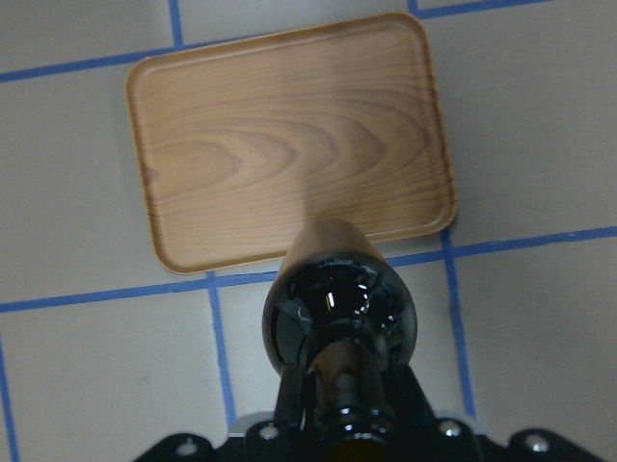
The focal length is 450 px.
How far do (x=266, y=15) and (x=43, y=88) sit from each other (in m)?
0.247

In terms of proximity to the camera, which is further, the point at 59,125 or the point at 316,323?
the point at 59,125

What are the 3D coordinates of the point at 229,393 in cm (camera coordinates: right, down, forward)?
(-8.7, 17.1, 46.7)

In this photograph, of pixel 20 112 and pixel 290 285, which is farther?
pixel 20 112

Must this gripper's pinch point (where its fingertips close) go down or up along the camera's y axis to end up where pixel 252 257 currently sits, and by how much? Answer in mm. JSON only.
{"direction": "up", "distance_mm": 30}

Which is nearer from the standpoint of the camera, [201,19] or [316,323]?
[316,323]

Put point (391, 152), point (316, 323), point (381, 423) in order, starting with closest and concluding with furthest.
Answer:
point (381, 423) < point (316, 323) < point (391, 152)

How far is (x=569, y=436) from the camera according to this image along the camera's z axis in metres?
0.453

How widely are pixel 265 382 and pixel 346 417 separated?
1.208 ft

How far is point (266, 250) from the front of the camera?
461 millimetres

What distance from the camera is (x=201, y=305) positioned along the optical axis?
0.467 meters

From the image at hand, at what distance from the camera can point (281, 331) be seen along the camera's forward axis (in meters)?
0.201

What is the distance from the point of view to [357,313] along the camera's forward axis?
18.9 cm

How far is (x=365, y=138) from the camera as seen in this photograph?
45.5 cm

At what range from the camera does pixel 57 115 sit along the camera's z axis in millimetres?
469

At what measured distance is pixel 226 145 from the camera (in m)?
0.461

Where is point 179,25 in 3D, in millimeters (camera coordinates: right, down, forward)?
(-138, -214, 464)

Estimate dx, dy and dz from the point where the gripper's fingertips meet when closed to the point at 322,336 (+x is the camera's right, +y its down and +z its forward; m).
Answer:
(-0.008, -0.016, 0.016)

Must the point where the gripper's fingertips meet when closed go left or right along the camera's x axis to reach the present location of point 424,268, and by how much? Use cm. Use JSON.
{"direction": "right", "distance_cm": 10.3}

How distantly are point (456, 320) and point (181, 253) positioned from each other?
292 millimetres

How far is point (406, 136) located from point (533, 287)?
201 millimetres

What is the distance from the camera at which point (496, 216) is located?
0.453m

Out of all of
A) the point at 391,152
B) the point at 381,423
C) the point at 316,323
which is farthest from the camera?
the point at 391,152

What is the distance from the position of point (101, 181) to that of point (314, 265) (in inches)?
13.88

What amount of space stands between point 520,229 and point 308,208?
215 millimetres

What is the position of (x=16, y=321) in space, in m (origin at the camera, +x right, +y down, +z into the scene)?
(-0.316, 0.098, 0.475)

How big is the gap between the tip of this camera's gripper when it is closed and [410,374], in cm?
2.5
